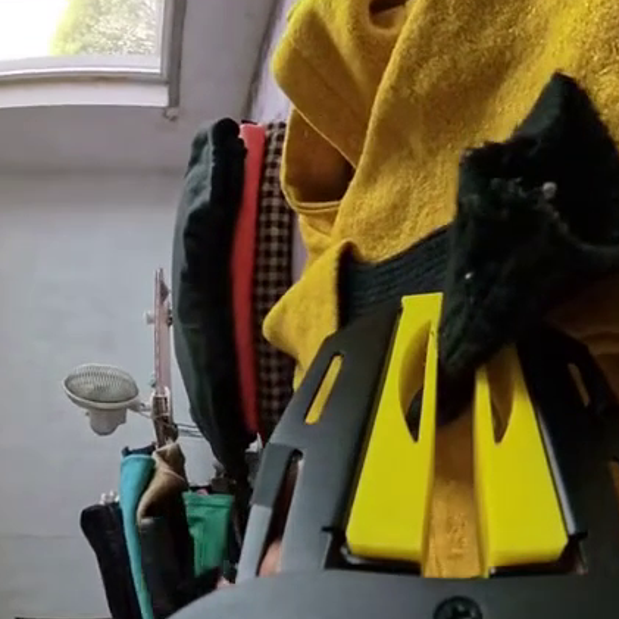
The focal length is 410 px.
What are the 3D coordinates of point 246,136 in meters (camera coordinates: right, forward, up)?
(-0.131, 0.737, 0.313)

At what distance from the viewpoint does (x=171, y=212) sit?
2.56 metres

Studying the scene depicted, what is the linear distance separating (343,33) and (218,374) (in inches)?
23.64

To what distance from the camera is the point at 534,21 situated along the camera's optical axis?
13.5 centimetres

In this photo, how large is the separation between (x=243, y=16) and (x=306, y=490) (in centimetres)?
217.6

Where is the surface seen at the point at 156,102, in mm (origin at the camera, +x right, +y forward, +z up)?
(-928, 2149, 1118)

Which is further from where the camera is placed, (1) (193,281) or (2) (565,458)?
(1) (193,281)

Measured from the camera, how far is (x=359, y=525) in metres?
0.06

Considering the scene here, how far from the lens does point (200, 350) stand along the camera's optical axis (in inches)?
28.61

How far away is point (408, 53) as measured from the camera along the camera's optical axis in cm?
19.4

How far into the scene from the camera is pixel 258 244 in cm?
76.0

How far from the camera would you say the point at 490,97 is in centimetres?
17.2

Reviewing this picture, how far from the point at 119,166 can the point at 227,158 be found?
7.274 ft

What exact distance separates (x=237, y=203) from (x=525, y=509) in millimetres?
728

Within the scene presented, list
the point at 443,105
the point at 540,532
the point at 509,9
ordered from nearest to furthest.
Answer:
the point at 540,532
the point at 509,9
the point at 443,105

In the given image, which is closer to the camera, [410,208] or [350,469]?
[350,469]

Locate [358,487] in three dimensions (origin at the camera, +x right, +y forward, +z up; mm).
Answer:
(7, 70, -32)

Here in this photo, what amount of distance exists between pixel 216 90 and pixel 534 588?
246.8cm

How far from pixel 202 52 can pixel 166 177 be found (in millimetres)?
945

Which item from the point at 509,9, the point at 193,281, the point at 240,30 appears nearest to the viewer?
the point at 509,9

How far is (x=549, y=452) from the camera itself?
64 millimetres

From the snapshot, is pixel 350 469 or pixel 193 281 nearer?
pixel 350 469

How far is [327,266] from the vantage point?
1.057ft
